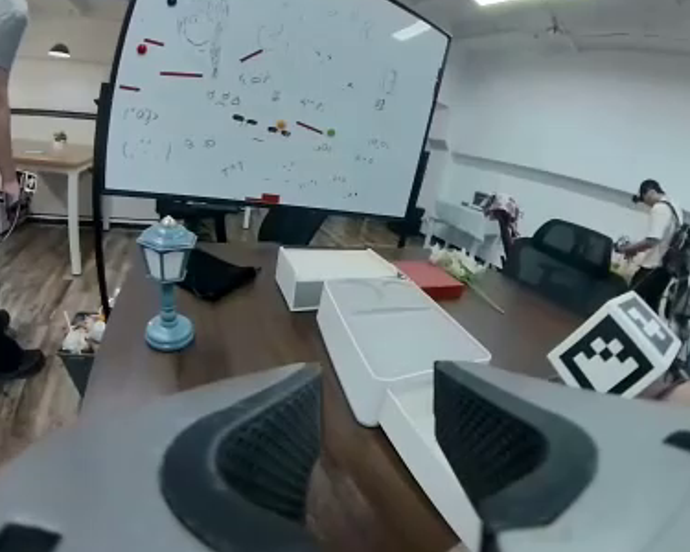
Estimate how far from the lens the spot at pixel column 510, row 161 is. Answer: Approximately 2885 mm.
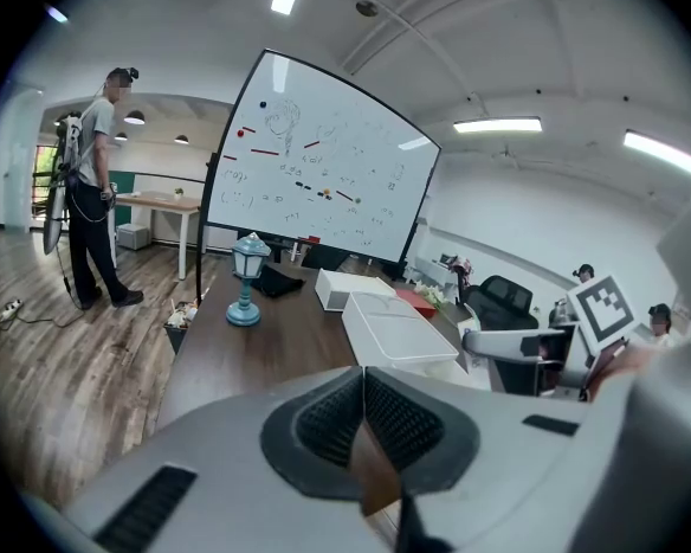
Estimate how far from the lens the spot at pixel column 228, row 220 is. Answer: Approximately 766 mm.
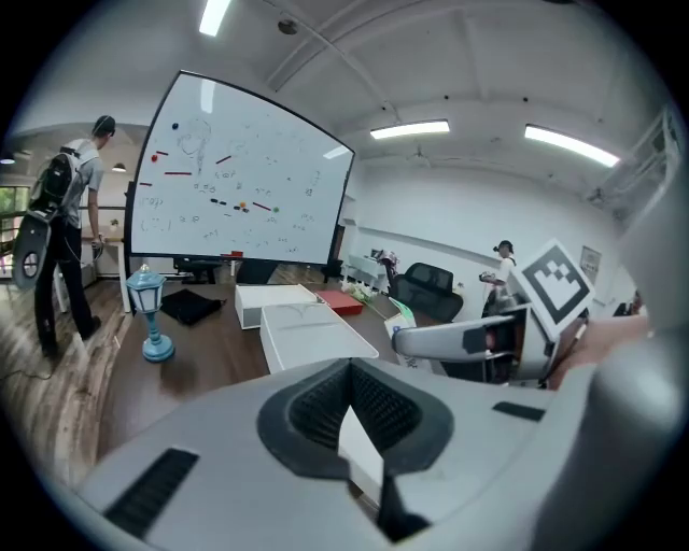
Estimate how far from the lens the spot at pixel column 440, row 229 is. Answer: Approximately 2783 mm.
